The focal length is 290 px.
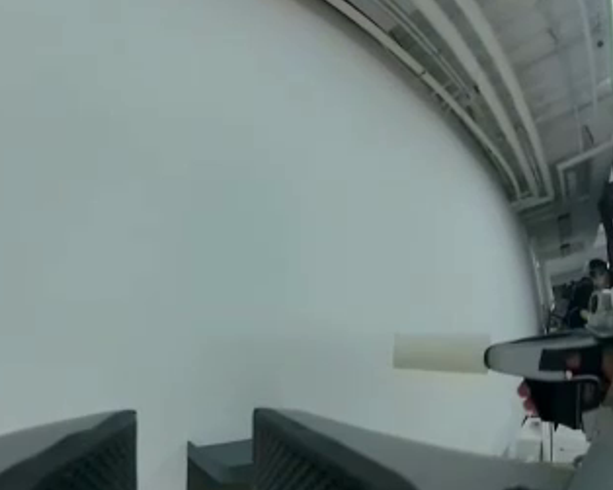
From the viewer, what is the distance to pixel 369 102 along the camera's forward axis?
104.0 cm

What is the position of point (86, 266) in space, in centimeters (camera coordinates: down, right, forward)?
(2.1, -24.3, 26.6)

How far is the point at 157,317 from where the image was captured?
12.33 inches

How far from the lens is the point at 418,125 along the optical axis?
1377 mm

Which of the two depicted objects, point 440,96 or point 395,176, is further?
point 440,96

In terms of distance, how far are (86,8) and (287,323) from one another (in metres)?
0.68

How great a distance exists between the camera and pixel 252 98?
1.916 ft

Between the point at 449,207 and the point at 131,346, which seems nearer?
the point at 131,346

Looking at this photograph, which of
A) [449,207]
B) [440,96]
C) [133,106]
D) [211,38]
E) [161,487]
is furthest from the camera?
[440,96]

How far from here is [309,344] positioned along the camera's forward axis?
49.0cm

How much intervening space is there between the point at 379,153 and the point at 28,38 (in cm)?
91.0

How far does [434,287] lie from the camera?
95.2 centimetres

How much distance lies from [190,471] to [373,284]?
0.53 m

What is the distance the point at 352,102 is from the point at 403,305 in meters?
0.61

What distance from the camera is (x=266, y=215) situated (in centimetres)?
50.0

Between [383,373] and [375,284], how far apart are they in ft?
0.64

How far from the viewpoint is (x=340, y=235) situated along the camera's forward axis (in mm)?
643

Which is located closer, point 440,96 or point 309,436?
point 309,436

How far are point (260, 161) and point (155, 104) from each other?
8.26 inches

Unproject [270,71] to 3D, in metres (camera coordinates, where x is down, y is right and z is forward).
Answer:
(-0.418, -0.062, 0.671)

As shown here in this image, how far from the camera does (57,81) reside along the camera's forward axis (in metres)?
0.29

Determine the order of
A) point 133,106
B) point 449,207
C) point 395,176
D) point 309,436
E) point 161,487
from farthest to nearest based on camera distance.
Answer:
point 449,207, point 395,176, point 133,106, point 161,487, point 309,436

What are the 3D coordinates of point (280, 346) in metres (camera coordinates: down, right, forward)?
(0.155, -0.035, 0.443)
